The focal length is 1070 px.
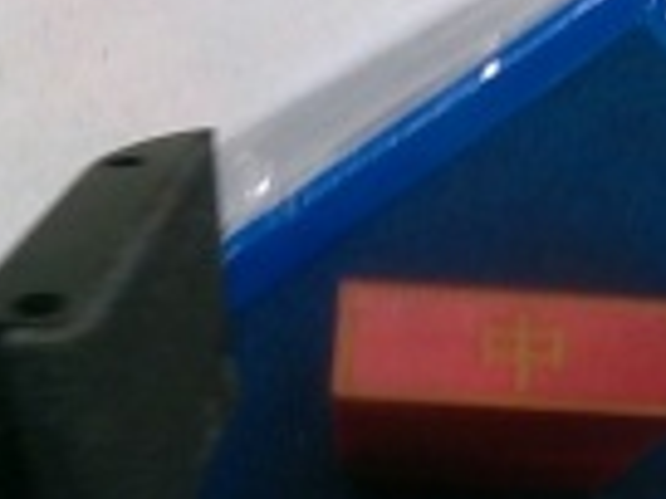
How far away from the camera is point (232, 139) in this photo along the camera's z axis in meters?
0.164

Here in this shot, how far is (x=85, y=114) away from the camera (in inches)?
6.55

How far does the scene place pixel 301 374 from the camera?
0.135m

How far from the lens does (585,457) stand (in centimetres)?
10.8

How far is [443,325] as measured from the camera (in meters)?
0.092

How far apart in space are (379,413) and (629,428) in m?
0.023

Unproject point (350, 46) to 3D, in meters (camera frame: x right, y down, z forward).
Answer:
(0.003, -0.032, 0.169)

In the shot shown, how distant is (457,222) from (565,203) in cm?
1.5

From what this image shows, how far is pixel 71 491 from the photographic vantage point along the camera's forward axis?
2.96 inches

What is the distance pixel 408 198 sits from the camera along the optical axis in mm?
144

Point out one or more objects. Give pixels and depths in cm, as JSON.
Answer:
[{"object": "red block", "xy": [516, 374], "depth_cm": 9.0}]

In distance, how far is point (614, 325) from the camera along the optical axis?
0.091 meters

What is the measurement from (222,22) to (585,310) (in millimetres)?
98

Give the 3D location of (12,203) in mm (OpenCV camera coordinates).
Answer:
(-46, -6, 162)
